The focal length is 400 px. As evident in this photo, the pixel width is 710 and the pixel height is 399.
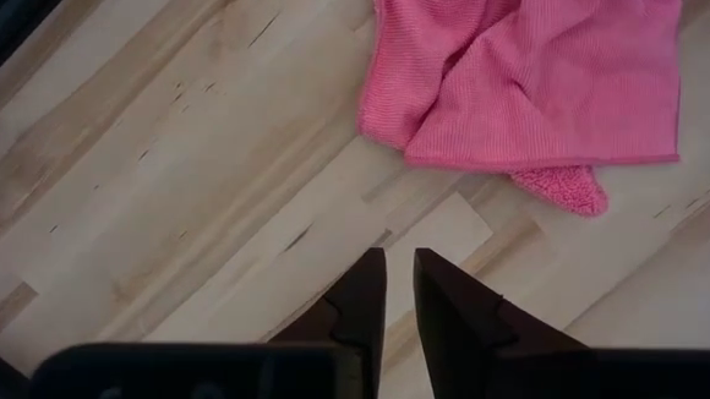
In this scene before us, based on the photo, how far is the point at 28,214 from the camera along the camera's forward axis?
0.266 metres

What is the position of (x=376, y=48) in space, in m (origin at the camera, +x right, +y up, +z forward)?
(0.013, 0.090, 0.236)

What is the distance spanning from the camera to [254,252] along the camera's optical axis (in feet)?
0.899

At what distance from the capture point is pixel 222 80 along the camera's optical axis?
254 millimetres

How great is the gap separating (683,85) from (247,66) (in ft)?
0.957

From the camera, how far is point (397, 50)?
23.6 centimetres

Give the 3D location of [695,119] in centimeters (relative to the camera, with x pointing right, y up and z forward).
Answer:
(23.6, 5.6, 26.4)

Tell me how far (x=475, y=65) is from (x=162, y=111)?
0.196 metres

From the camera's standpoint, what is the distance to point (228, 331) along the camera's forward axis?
0.929 ft

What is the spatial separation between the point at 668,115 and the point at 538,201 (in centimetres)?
10.3

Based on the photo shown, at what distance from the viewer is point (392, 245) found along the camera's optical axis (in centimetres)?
27.5

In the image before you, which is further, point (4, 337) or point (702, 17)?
point (4, 337)

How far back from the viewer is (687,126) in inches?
10.44

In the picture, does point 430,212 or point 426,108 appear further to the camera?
point 430,212

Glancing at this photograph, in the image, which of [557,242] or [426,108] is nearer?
[426,108]

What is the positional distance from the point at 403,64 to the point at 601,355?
222 millimetres

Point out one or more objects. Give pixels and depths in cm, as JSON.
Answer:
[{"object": "pink cloth", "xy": [525, 77], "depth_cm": 22.4}]

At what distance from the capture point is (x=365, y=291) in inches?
3.05
